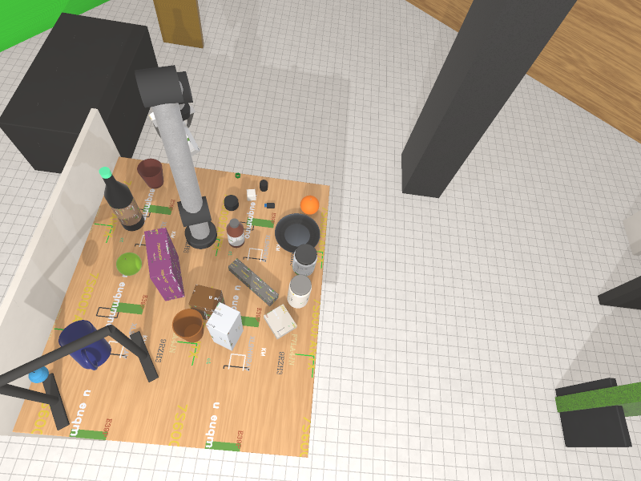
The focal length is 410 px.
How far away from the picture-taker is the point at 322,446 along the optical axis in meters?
1.892

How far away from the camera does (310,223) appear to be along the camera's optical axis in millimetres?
1529

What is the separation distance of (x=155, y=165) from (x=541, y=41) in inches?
61.81

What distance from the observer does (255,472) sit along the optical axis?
181.3 centimetres

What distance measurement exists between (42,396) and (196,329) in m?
0.428

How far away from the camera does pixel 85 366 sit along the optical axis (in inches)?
40.32

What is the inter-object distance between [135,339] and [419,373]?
1416 mm

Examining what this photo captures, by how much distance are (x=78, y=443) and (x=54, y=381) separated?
2.654 ft

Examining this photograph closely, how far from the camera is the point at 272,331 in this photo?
1.329 meters

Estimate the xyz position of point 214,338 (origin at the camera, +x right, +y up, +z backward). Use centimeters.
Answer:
(-32.5, -30.0, -125.0)

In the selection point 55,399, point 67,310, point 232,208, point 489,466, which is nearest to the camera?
point 55,399

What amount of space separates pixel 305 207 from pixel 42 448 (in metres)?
1.546

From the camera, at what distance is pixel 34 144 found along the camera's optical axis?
7.021 feet

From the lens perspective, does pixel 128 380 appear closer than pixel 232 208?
Yes

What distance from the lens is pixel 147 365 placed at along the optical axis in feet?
4.056

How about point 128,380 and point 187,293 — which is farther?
point 187,293

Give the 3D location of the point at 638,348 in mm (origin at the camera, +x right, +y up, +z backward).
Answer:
(1801, -611, -2318)

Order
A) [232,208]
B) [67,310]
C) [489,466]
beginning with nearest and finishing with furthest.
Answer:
[67,310] → [232,208] → [489,466]

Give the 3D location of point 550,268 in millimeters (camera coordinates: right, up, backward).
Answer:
(1402, -168, -2489)

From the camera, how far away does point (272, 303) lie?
4.502 ft

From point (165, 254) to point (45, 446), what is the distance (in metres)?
1.251

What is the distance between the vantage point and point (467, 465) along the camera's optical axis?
1933 millimetres

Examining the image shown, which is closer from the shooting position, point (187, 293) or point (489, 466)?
point (187, 293)
